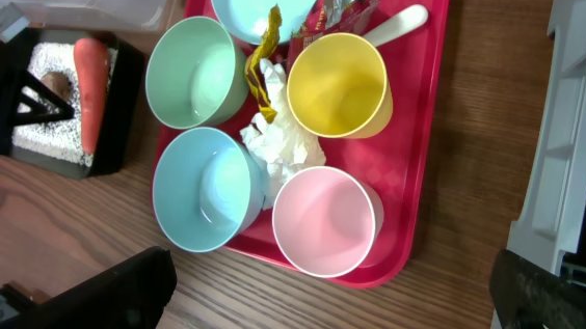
To bring the tissue and the gripper together by moving only the tissue, which way should it go in the camera view: left or right? Answer: right
Should a hand pushing the tissue toward the gripper rest on its right side, camera's view? Answer: no
